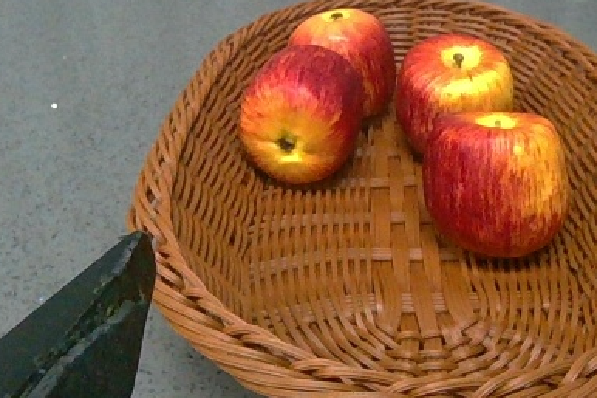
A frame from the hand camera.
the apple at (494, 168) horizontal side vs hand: Right.
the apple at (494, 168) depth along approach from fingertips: 13.7 cm.
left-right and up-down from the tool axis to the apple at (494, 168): 5.4 cm right, 8.2 cm down.
